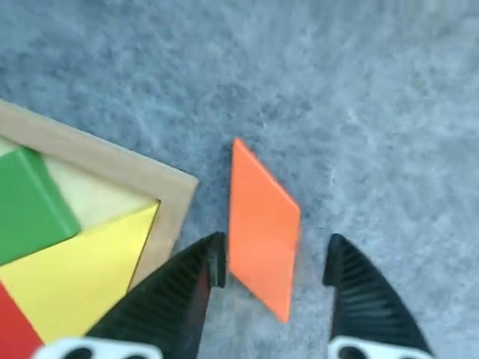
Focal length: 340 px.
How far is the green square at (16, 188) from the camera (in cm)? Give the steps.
Physical size ≈ 3.6 cm
Edges: (3, 155), (41, 248)
Size in pixels = √((41 − 3)² + (248 − 155)²) = 100 px
Distance from the camera = focal length × physical size ÷ size in pixels = 340 × 3.6 ÷ 100 = 12.2 cm
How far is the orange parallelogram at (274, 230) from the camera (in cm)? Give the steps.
Physical size ≈ 2.6 cm
Edges: (229, 228), (299, 232)
Size in pixels = √((299 − 229)² + (232 − 228)²) = 70 px
Distance from the camera = focal length × physical size ÷ size in pixels = 340 × 2.6 ÷ 70 = 12.6 cm
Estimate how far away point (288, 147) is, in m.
0.12
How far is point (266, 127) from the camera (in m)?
0.12
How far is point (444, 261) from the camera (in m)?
0.14
